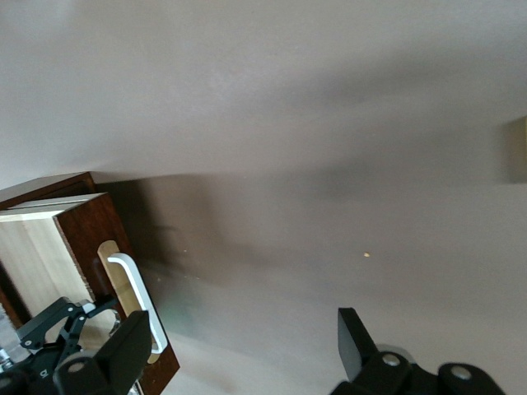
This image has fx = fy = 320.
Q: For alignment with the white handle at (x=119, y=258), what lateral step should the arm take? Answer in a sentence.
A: Taken left-right from the claw, the white handle at (x=119, y=258) is located 18.7cm to the left.
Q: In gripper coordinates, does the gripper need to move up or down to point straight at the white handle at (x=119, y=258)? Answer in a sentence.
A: To aim directly at the white handle at (x=119, y=258), the end effector must shift, in its own frame, down.
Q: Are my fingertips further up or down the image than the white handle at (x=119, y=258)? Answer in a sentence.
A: The fingertips are further down in the image.
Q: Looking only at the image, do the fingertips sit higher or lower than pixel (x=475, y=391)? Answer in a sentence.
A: The fingertips are higher in the image.
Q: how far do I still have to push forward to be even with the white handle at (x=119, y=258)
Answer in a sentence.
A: The forward distance from the fingertips along the approach axis to the white handle at (x=119, y=258) is 27.1cm.
